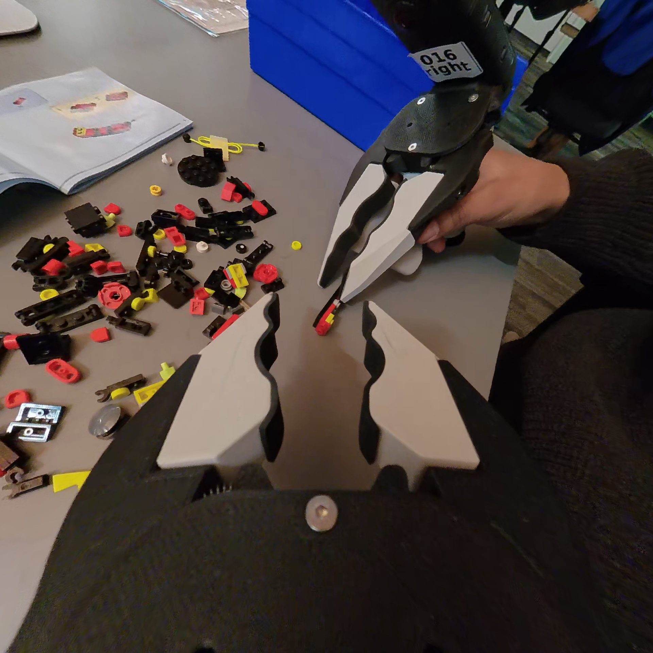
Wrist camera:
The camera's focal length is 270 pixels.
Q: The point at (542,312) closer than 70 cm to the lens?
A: No
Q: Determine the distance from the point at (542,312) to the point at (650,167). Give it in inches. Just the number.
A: 63.4
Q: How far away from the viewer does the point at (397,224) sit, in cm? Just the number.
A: 18.0
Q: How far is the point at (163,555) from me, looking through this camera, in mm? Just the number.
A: 45
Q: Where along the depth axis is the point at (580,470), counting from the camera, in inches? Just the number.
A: 5.9
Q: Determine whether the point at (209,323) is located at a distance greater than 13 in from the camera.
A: No
